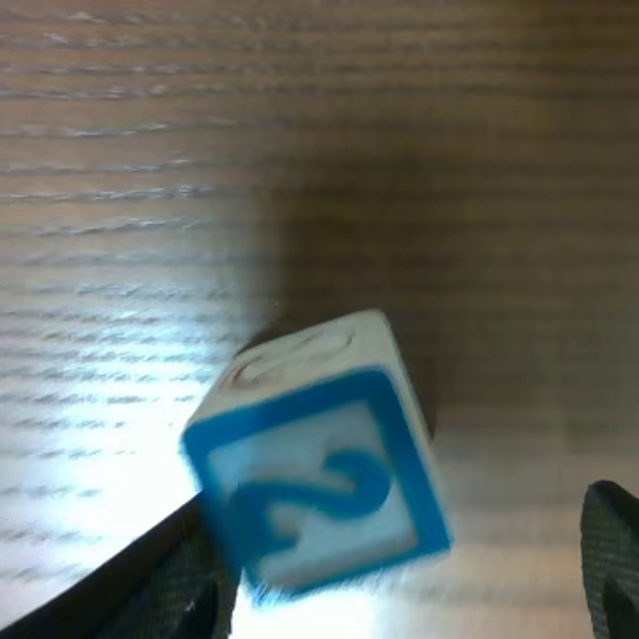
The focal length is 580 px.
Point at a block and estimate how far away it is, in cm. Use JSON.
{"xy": [307, 451], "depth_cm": 7.5}
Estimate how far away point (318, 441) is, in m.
0.075
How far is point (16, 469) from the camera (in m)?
0.106
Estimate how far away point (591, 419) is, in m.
0.111
